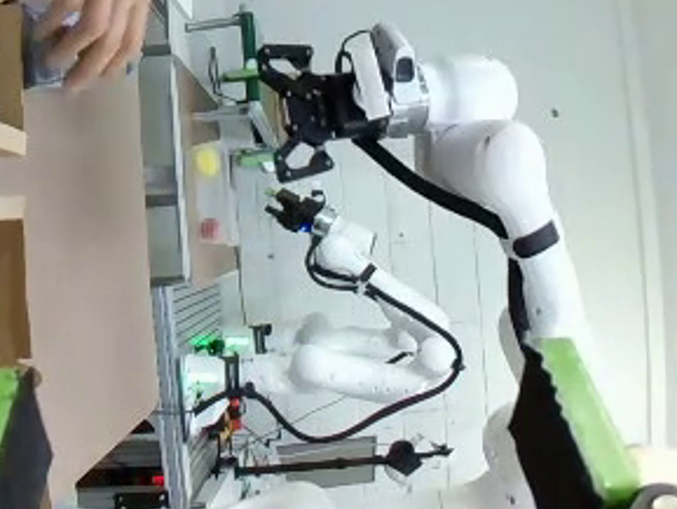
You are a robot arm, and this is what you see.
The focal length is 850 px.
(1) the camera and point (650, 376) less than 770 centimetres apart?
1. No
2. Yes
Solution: 2
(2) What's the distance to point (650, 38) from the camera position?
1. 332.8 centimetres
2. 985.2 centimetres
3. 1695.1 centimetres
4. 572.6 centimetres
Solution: 1
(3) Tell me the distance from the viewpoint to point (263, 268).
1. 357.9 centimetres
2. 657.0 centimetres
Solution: 1
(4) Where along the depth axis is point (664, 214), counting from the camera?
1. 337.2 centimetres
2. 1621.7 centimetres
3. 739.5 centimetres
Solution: 1
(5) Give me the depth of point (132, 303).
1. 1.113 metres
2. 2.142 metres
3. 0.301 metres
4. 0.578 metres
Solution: 1
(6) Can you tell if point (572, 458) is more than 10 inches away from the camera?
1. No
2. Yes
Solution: 1
